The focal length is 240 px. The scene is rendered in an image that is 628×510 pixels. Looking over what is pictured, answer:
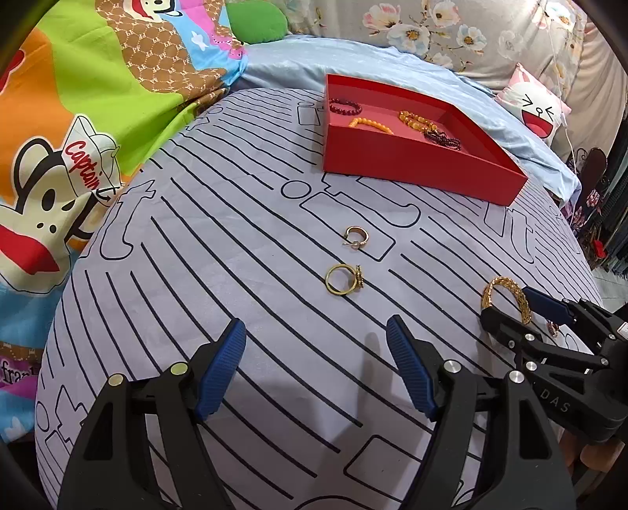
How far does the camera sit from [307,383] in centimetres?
11.4

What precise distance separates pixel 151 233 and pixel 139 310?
0.06 metres

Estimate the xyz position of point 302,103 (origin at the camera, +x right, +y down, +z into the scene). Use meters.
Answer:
(-0.019, -0.242, 0.332)

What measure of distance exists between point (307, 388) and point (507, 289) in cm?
18.5

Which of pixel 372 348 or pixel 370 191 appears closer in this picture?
pixel 372 348

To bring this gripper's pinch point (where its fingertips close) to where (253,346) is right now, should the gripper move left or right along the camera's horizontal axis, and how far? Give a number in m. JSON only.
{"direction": "left", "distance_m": 0.033}

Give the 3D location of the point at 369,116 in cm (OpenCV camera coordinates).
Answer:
(8.6, -21.4, 32.2)

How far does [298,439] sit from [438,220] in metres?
0.20

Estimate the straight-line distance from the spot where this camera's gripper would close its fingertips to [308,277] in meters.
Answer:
0.03

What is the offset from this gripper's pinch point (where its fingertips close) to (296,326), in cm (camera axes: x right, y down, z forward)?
(-1.0, 0.6, 0.2)

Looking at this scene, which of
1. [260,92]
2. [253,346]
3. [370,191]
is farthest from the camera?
[260,92]

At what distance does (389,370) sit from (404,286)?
5.9 cm

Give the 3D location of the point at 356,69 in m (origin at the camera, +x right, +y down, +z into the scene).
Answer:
(0.099, -0.431, 0.432)

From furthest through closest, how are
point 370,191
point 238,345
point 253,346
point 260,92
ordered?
1. point 260,92
2. point 370,191
3. point 253,346
4. point 238,345

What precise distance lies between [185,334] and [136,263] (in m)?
0.07

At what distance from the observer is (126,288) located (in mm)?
128

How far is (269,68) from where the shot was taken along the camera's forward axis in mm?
408

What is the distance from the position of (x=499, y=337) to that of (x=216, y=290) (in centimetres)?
18.8

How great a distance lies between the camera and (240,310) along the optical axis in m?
0.13

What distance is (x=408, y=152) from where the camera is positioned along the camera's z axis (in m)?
0.19

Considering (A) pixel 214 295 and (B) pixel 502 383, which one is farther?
(A) pixel 214 295

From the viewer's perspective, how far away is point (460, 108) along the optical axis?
42.8cm

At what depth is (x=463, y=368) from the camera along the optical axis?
68 mm

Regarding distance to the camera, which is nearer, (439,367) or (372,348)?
(439,367)

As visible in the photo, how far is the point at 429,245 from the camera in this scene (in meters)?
0.18

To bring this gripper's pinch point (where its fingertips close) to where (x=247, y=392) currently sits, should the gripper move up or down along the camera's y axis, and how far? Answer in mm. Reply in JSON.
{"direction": "down", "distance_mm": 37}

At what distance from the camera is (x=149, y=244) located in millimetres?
151
